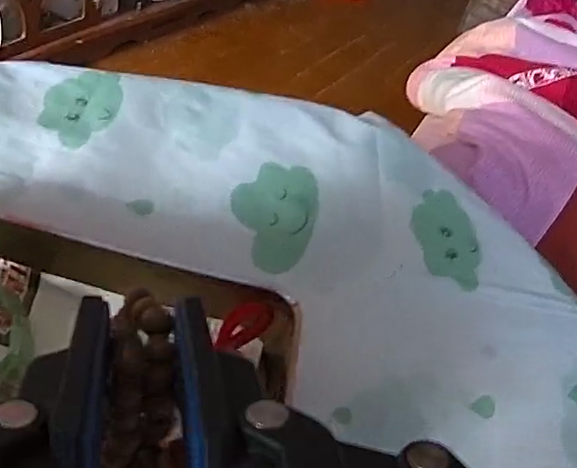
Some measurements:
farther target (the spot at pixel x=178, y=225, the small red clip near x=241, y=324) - The spot at pixel x=178, y=225
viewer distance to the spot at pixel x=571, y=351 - 253 mm
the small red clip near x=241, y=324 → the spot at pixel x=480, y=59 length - 732 mm
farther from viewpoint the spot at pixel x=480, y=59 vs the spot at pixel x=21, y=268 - The spot at pixel x=480, y=59
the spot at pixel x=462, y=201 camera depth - 304 mm
